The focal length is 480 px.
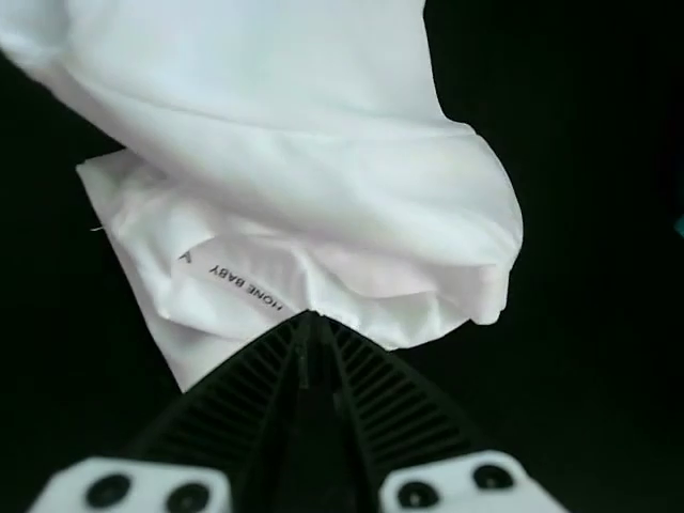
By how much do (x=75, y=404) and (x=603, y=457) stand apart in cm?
23.5

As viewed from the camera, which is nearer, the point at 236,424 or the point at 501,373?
the point at 236,424

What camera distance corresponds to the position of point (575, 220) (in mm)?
205

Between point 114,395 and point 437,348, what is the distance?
0.14 metres

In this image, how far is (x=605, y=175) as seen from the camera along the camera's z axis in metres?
0.20

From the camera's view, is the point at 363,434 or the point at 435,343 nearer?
the point at 363,434

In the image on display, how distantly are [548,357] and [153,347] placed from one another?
16.9cm

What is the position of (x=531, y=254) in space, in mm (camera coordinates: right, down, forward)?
(82, 2, 206)

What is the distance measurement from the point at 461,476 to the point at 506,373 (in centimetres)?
15.0

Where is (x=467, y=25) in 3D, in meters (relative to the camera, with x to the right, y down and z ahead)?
(0.050, -0.086, 0.187)

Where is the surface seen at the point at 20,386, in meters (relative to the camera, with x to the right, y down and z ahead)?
(-0.130, 0.056, 0.200)

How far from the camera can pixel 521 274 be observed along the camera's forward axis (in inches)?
8.14

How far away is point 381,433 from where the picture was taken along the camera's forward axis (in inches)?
3.48

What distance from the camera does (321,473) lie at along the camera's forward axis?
8.45 inches

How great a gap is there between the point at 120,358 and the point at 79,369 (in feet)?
0.06

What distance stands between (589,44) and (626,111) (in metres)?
0.03

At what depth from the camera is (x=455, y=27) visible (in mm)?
187

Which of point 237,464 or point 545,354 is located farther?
point 545,354

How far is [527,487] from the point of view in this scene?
0.07 meters

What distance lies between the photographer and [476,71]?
190 mm

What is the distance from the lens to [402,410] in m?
0.09
